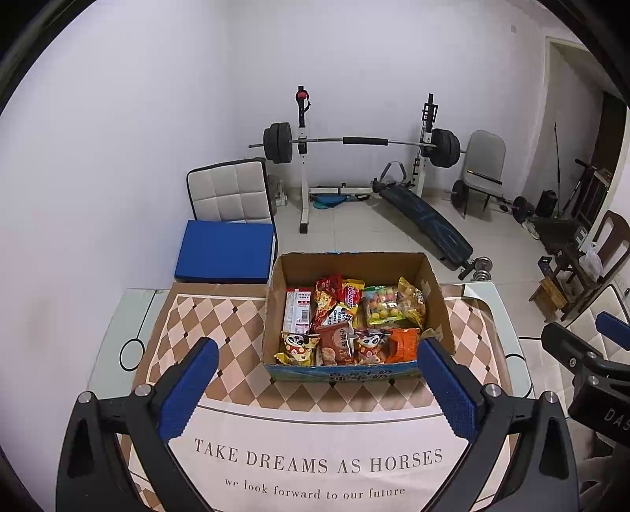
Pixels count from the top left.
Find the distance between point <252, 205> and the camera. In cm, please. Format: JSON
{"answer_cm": 112.8}
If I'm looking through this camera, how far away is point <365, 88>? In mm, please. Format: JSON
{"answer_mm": 1471}
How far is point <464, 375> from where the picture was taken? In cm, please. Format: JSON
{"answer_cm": 7.9}
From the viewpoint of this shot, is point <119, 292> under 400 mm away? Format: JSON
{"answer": false}
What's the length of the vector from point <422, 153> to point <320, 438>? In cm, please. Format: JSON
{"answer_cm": 191.4}
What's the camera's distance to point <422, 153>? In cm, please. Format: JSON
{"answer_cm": 159.8}
